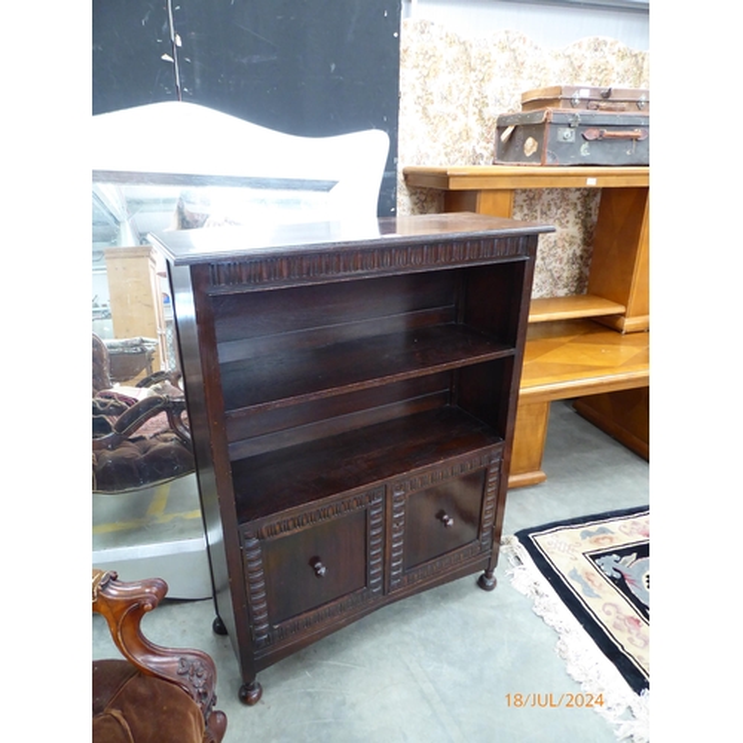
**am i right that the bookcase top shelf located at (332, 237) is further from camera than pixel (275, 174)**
no

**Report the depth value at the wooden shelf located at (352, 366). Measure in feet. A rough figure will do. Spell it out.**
six feet

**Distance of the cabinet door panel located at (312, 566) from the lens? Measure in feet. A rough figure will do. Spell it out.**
six feet

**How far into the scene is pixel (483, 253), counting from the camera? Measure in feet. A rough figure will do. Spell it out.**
five feet

